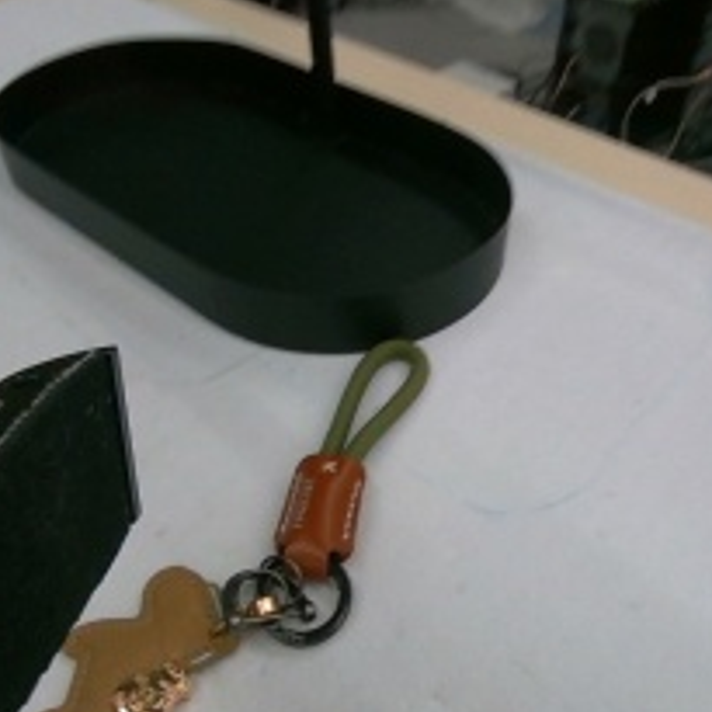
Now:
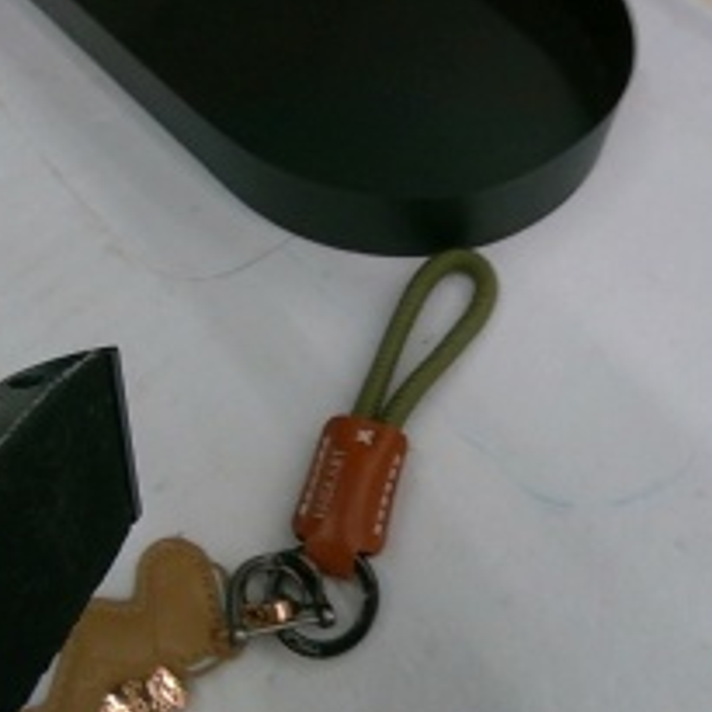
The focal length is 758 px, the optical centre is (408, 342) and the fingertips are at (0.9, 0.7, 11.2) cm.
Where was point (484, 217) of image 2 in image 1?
[412, 313]
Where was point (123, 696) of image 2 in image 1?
[133, 686]
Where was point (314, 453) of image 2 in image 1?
[289, 488]
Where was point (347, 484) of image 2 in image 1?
[318, 503]
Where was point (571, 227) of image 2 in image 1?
[483, 323]
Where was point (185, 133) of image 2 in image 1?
[173, 280]
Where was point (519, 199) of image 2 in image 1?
[438, 297]
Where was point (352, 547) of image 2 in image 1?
[325, 552]
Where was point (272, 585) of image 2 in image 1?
[258, 588]
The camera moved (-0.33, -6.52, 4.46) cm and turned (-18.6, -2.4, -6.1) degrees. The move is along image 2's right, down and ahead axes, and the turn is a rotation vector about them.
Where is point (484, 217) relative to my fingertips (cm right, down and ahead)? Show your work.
Same point in image 1: (412, 313)
Lens distortion: small
Corrected for the turn = (412, 313) rotated by (18.6, 2.4, 6.1) degrees = (462, 57)
Disparity in y = 57 − 217 = -160 px
Pixels from centre = 57 − 342 = -285 px
Depth = (focal length × move down − pixels from centre × move ahead) ÷ disparity = (758 × (-6.52) − (-285) × 4.46) ÷ (-160) = (-4942.16 − (-1271.1)) ÷ (-160) = -3671.06 ÷ (-160) = 22.9 cm
Right of the camera = (x − centre x) × depth ÷ focal length = (484 − 408) × 22.9 ÷ 758 = 2.3 cm
Down from the camera = (y − centre y) × depth ÷ focal length = (217 − 342) × 22.9 ÷ 758 = -3.8 cm
Offset = (right, down, depth) − fingertips = (2.3, -3.8, 22.9) − (0.9, 0.7, 11.2) = (1.4, -4.5, 11.7) cm
Between the fingers? no
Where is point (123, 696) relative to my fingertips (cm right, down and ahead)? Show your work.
Same point in image 1: (133, 686)
Lens distortion: small
Corrected for the turn = (133, 686) rotated by (18.6, 2.4, 6.1) degrees = (169, 391)
Disparity in y = 391 − 696 = -305 px
Pixels from centre = 391 − 342 = 49 px
Depth = (focal length × move down − pixels from centre × move ahead) ÷ disparity = (758 × (-6.52) − 49 × 4.46) ÷ (-305) = (-4942.16 − 218.54) ÷ (-305) = -5160.7 ÷ (-305) = 16.9 cm
Right of the camera = (x − centre x) × depth ÷ focal length = (123 − 408) × 16.9 ÷ 758 = -6.4 cm
Down from the camera = (y − centre y) × depth ÷ focal length = (696 − 342) × 16.9 ÷ 758 = 7.9 cm
Offset = (right, down, depth) − fingertips = (-6.4, 7.9, 16.9) − (0.9, 0.7, 11.2) = (-7.3, 7.2, 5.7) cm
Between the fingers? no
